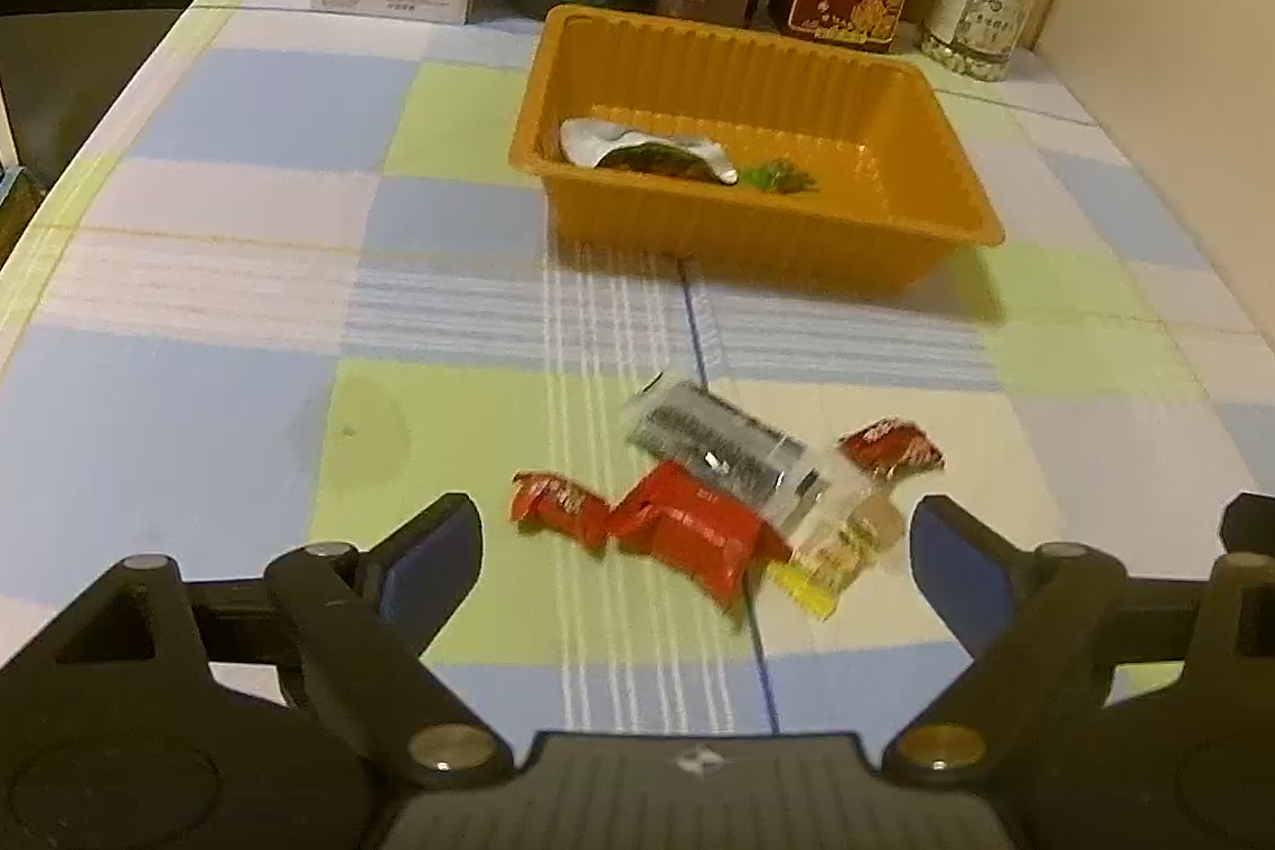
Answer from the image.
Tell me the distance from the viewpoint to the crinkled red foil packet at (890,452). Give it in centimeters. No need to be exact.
38 cm

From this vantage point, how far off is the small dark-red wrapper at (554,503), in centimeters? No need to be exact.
32 cm

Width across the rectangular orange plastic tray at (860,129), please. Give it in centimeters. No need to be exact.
27 cm

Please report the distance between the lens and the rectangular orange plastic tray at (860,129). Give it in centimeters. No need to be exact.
61 cm

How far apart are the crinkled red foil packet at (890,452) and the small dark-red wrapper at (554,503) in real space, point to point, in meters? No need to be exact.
0.16 m

